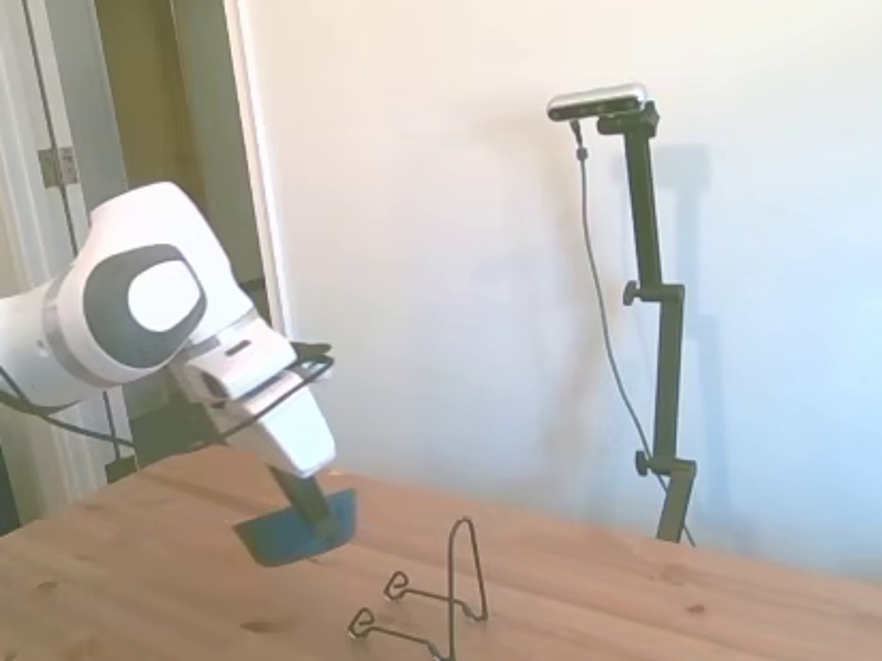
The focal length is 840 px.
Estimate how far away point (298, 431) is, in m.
0.641
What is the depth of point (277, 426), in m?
0.636
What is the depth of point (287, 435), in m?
0.638
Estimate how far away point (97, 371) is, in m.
0.598
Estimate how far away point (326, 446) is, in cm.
64.9
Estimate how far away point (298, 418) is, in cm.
64.2
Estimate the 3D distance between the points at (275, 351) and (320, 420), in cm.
6.3
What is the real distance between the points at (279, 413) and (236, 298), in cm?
11.0
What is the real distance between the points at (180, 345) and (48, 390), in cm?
11.0
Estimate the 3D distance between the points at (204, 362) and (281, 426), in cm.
8.6
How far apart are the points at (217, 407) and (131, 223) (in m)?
0.170
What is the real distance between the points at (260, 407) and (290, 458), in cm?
4.5
